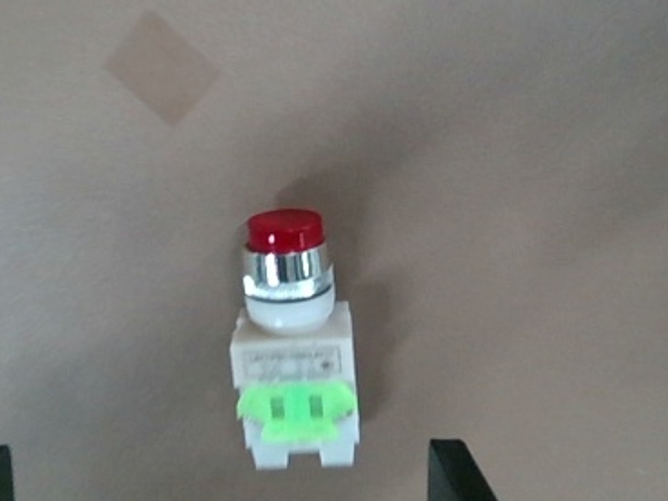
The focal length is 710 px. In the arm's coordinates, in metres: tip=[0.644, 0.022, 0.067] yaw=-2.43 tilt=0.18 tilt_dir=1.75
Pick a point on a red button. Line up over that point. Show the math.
Red button: at (294, 338)
Going straight down, the gripper lands at: (249, 360)
Offset right in the image ≈ 0.013 m
Offset up in the image ≈ 0.006 m
Image right, in the arm's axes = (cos(yaw), sin(yaw)) = (cos(-2.43), sin(-2.43)) = (-0.757, -0.653)
Image up, in the arm's axes = (-sin(yaw), cos(yaw)) = (0.653, -0.757)
Move = offset right × image right + offset up × image up = 0.013 × (-0.757, -0.653) + 0.006 × (0.653, -0.757) = (-0.006, -0.013) m
New position = tip + move = (0.644, 0.022) + (-0.006, -0.013) = (0.638, 0.009) m
Distance to move = √((-0.006)² + (-0.013)²) = 0.014 m
Lined up before moving (within 0.02 m)? 0.014 < 0.02, so yes
